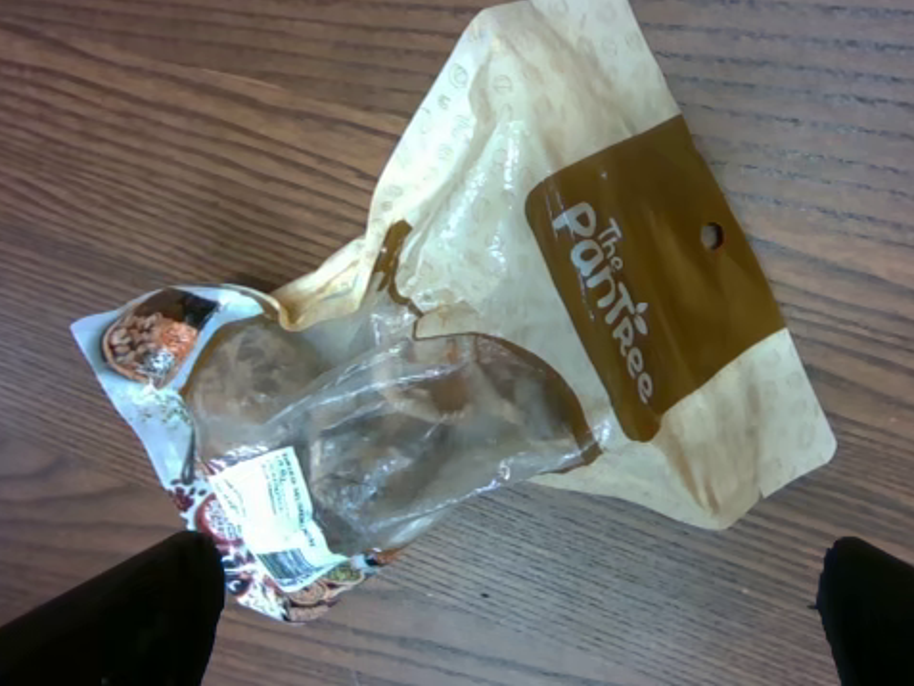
Question: The bag at (493, 342) stays where it is. Does the white printed label at (273, 510) need to be moved left or right to reach it?
Answer: right

Question: Does a forward translation of 14 cm carry the gripper's fingertips past the point level with the bag at (493, 342)?
Answer: Yes

Question: To drag the bag at (493, 342) across to the white printed label at (273, 510), does it go up or down in the image?
Answer: down

